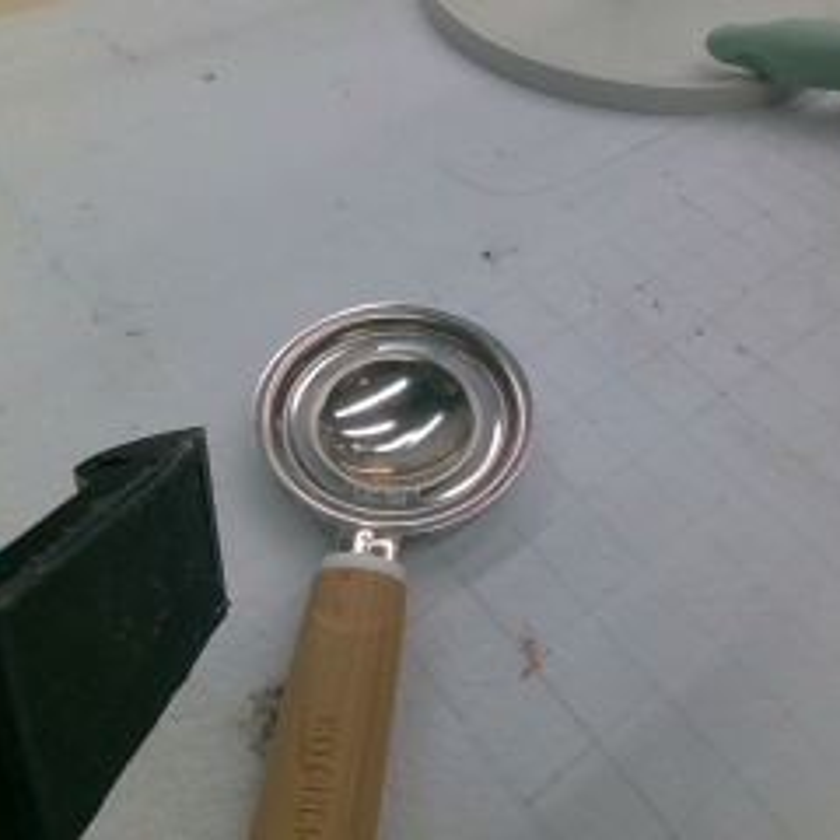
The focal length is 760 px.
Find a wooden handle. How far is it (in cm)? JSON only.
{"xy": [327, 761], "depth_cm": 14.7}
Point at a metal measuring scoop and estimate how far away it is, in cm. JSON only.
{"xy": [393, 393], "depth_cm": 20.8}
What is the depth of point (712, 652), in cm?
18.3
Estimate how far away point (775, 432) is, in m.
0.22
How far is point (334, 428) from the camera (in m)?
0.20
